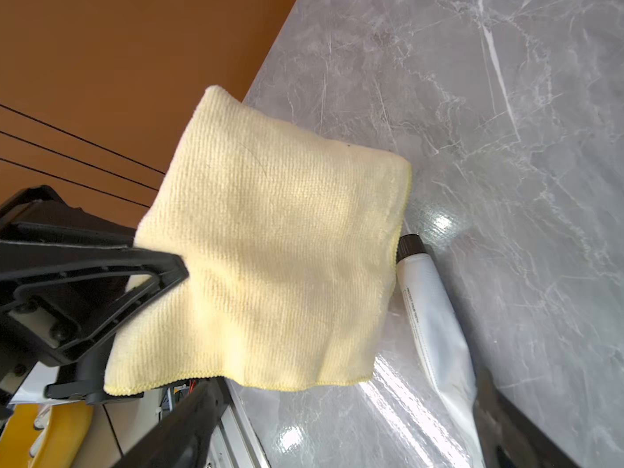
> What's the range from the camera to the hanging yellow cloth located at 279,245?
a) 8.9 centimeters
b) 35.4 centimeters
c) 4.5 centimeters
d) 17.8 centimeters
d
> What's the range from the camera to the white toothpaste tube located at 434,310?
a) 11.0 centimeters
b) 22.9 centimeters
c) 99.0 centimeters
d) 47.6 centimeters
b
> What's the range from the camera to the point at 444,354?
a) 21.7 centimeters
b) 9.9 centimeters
a
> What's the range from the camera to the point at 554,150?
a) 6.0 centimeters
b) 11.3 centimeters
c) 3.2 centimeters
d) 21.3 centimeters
d
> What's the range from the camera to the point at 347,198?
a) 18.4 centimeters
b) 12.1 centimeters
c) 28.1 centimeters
a
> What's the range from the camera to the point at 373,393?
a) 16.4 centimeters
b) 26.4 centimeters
b
